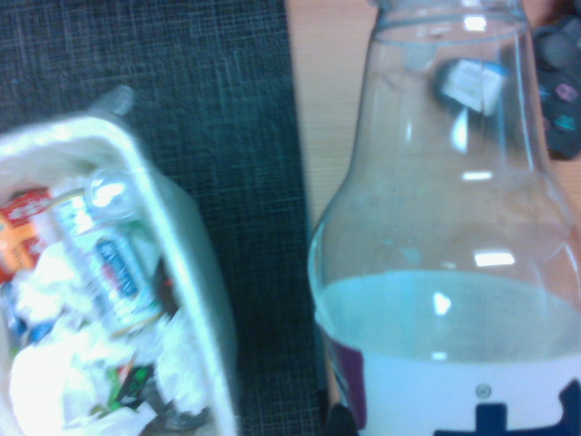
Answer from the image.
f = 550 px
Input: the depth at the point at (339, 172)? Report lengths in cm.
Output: 35.5 cm
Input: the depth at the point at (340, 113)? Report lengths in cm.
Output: 35.5 cm
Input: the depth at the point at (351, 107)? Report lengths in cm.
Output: 35.6 cm
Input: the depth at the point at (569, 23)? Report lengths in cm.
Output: 32.6 cm
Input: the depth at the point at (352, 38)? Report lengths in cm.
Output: 35.7 cm
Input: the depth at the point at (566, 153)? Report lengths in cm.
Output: 34.2 cm
